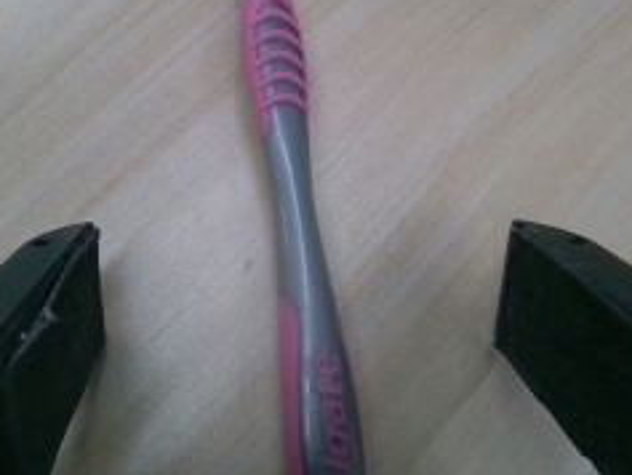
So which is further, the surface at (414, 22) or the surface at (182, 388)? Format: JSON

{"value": "surface at (414, 22)"}

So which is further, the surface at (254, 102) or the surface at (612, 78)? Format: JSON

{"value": "surface at (612, 78)"}

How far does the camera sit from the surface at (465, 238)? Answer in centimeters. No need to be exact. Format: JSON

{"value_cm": 12}

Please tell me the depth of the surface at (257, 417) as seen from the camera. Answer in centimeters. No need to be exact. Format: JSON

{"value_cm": 10}

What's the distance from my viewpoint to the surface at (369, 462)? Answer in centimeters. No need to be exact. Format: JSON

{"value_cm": 10}

